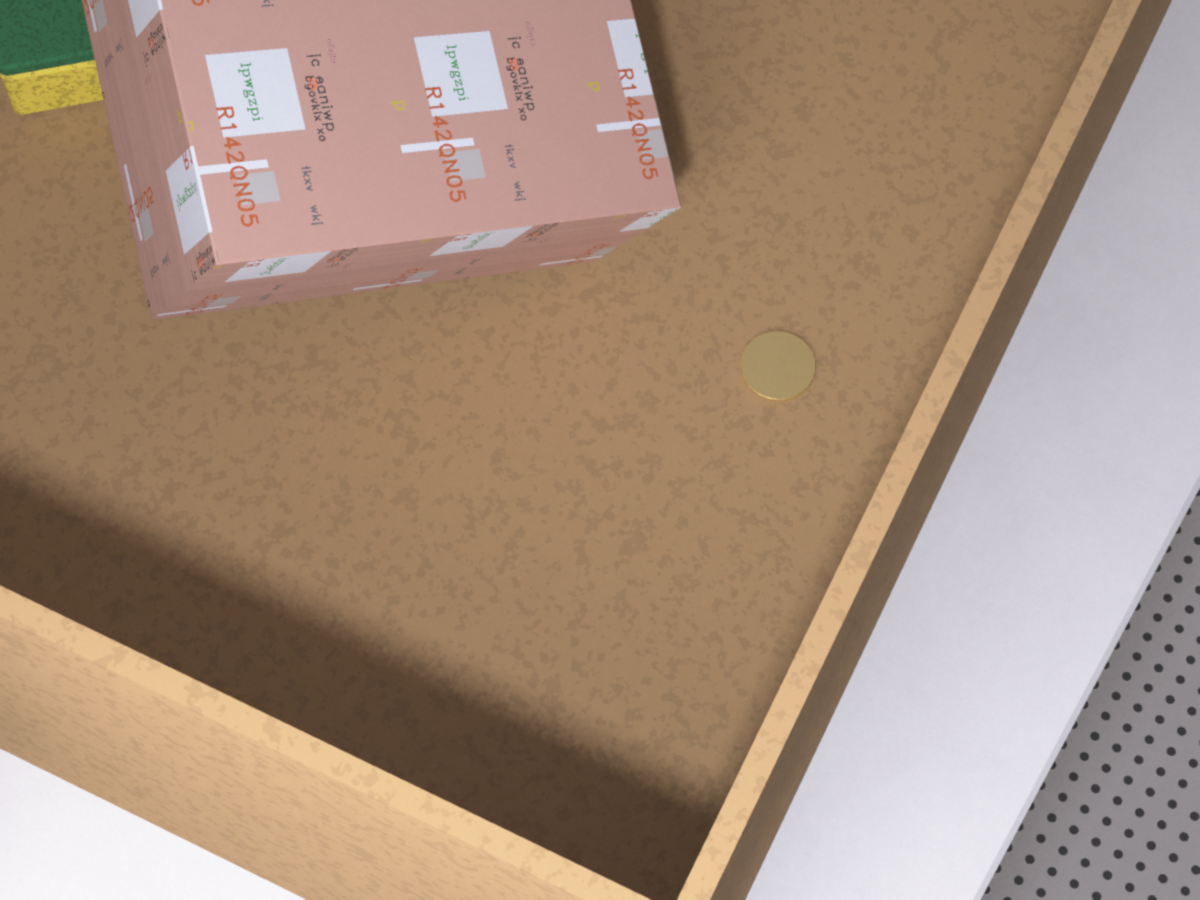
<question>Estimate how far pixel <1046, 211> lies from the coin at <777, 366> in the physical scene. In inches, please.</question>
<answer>6.0 inches</answer>
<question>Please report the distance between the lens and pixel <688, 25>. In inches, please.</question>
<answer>36.5 inches</answer>
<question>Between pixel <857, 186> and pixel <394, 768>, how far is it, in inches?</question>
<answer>9.9 inches</answer>
